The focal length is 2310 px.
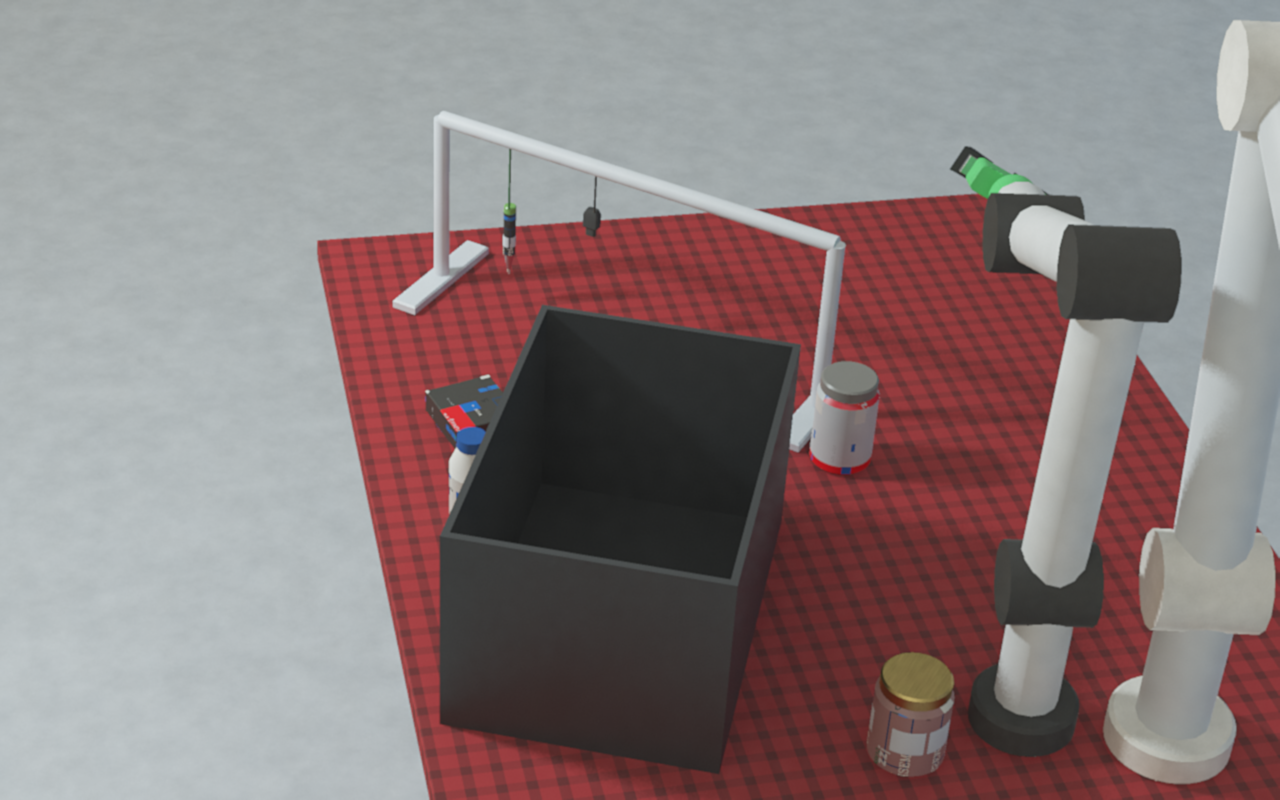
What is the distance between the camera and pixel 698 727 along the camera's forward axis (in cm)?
205.3

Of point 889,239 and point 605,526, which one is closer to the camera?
point 605,526

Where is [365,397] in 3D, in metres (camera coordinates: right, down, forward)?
(-0.300, -0.003, 2.528)

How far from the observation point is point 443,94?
4.965m

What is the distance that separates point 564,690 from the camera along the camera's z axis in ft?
6.758

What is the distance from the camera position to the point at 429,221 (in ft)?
14.870

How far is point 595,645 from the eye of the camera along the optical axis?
6.635 ft

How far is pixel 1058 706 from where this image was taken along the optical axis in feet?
6.971

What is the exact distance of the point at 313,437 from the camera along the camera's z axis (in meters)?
3.934

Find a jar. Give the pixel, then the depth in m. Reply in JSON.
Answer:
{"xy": [911, 714], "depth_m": 2.043}

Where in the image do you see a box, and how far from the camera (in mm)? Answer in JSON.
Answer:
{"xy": [463, 405], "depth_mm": 2477}

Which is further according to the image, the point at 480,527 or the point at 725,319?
the point at 725,319

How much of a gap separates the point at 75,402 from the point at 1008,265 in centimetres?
224.5

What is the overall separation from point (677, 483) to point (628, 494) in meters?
0.056

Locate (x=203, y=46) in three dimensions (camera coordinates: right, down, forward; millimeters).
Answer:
(-961, -778, 5090)

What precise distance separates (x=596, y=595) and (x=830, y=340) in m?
0.596

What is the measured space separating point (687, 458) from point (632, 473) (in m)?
0.063

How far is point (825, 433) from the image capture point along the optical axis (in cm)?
242.8
